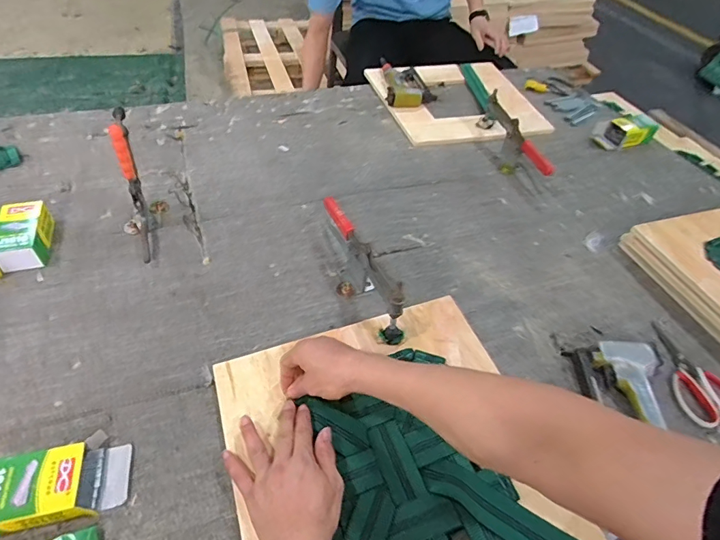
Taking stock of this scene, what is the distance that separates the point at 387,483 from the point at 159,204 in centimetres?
66.8

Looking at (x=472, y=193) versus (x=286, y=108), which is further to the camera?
(x=286, y=108)

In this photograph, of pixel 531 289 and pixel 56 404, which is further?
pixel 531 289

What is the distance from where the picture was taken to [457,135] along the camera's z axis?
1.116m

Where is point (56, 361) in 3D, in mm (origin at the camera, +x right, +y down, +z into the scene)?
(-439, 132, 617)

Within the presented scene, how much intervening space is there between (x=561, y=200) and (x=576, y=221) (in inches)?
2.72

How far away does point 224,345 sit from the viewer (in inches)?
26.22

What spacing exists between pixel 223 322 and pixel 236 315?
2.4 centimetres

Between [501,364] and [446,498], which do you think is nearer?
[446,498]

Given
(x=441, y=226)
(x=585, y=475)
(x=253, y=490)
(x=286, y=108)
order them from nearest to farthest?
(x=585, y=475)
(x=253, y=490)
(x=441, y=226)
(x=286, y=108)

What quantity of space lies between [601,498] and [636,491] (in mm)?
33

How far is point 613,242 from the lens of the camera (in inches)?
34.33

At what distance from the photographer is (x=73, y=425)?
0.560 metres

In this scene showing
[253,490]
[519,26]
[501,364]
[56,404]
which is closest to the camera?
[253,490]

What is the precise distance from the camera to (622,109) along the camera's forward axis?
73.70 inches

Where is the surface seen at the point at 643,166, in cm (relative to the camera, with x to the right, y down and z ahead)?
(71.6, -26.3, 107.9)

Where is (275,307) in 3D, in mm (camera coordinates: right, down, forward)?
(-141, 62, 715)

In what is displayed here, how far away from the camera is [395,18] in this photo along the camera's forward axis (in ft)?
5.031

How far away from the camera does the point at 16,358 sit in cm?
61.2

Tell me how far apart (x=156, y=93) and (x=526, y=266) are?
206.9cm

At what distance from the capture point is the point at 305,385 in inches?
21.52

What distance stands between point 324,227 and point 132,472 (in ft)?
1.658

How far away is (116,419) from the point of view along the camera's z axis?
57.0cm
